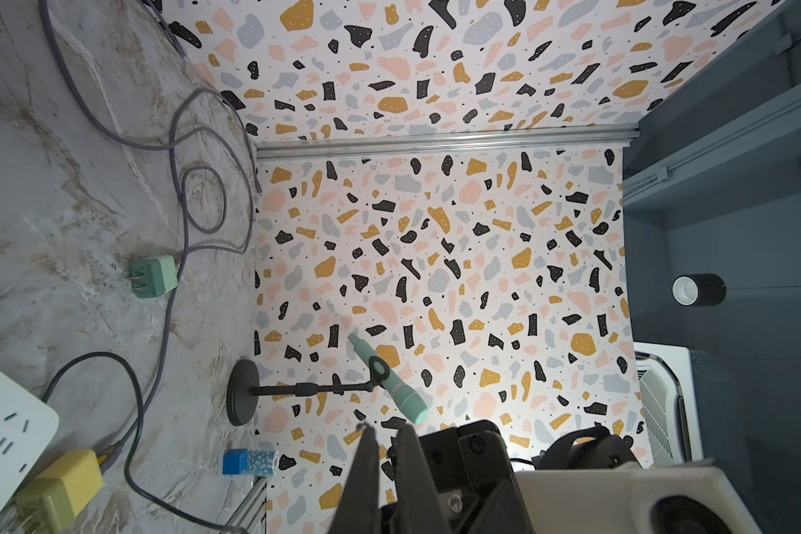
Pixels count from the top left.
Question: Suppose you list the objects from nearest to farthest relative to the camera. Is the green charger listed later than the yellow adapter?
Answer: yes

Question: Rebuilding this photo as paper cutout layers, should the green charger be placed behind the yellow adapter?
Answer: yes

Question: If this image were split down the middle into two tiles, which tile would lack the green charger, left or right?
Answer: right

